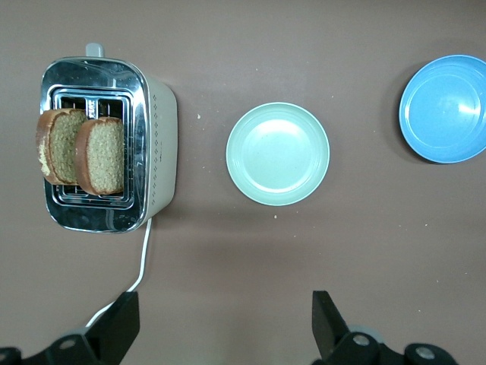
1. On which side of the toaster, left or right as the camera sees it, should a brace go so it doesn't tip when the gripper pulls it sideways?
Right.
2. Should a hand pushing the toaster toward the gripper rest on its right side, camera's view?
No.
